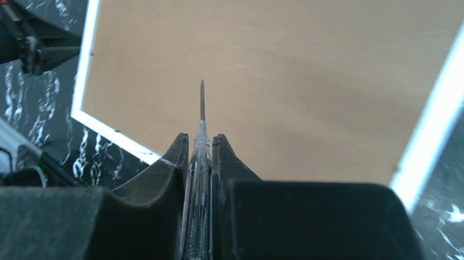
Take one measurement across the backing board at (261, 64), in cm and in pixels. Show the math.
Real size ≈ 43.0 cm
Opposite edges: (90, 64), (442, 64)
Apparent size = 442 - 90 = 352 px
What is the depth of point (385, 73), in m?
0.24
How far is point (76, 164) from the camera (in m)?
0.49
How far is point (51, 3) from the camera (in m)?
0.50
